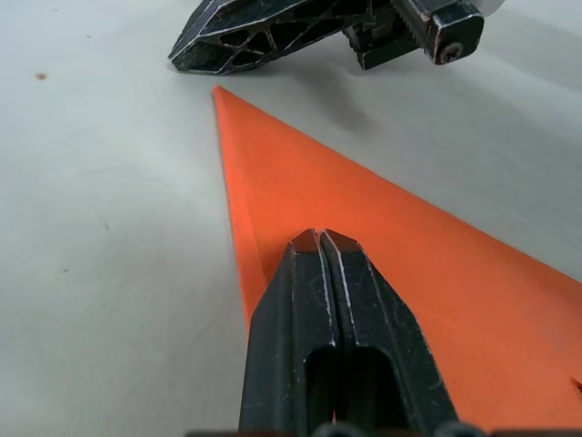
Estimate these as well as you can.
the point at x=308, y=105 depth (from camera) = 14 centimetres.
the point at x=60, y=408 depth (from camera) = 8 centimetres.
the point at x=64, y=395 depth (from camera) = 8 centimetres.
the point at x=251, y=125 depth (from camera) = 13 centimetres.
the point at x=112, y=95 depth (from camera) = 12 centimetres.
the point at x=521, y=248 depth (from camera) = 12 centimetres.
